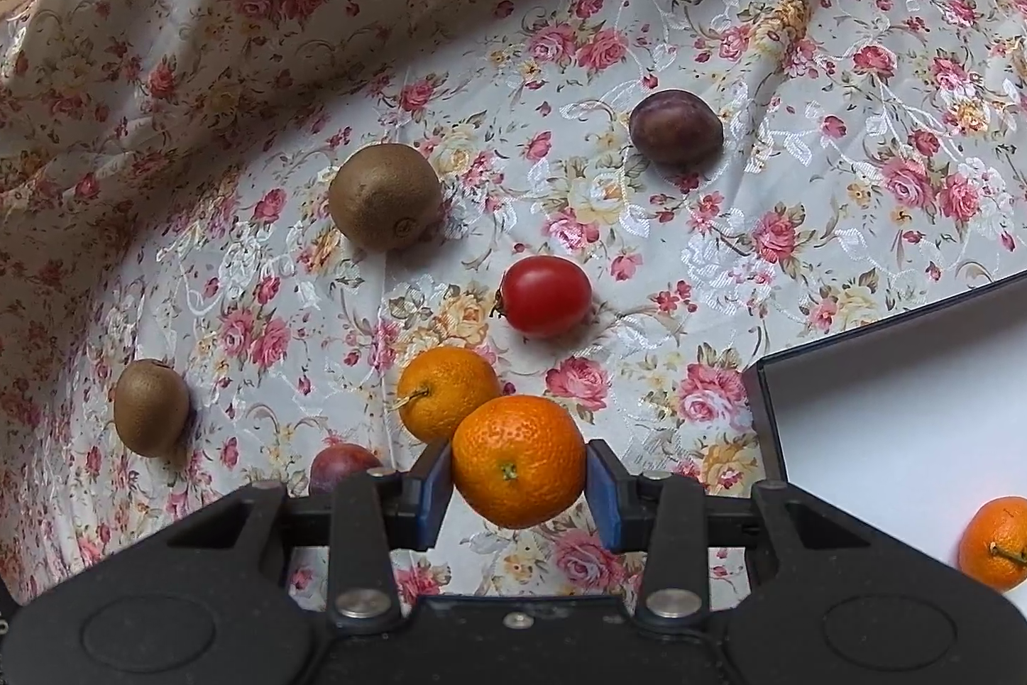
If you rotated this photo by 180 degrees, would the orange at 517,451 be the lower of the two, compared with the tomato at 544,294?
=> No
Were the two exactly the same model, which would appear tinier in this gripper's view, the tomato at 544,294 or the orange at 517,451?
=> The tomato
